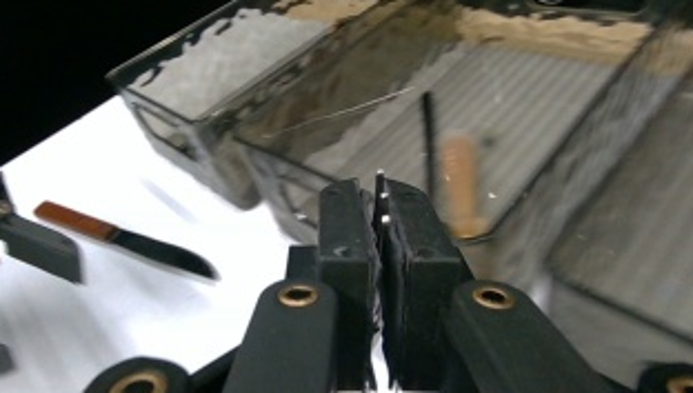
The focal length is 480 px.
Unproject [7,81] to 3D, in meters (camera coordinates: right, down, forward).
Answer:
(-0.488, -0.166, 0.661)

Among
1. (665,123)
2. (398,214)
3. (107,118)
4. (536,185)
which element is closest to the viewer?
(398,214)

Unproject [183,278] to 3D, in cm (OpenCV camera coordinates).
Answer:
(-10.2, 5.1, 29.9)

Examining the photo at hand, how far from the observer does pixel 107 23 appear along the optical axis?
76.8 cm

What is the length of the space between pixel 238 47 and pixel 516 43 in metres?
0.24

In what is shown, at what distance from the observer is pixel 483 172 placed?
0.988ft

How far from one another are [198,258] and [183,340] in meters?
0.06

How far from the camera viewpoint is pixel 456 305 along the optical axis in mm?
70

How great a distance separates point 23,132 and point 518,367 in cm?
82.5

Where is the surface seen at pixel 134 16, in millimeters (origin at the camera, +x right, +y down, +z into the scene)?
(-367, -312, 805)

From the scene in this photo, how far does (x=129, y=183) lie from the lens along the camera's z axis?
1.285ft

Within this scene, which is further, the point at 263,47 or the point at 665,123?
the point at 263,47

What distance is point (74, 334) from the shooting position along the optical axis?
0.944ft

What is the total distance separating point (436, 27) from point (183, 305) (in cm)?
26.4

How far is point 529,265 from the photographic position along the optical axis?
21.8 cm

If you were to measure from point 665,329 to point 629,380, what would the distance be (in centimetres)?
3.5

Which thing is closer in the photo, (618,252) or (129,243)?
(618,252)

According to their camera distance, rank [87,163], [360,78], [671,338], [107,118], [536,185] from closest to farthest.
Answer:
[671,338] < [536,185] < [360,78] < [87,163] < [107,118]

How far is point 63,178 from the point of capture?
42.4 cm

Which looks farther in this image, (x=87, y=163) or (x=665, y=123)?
(x=87, y=163)

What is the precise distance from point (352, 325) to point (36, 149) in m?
0.52

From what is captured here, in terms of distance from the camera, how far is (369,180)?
1.053ft

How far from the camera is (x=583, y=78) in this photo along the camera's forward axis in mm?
344
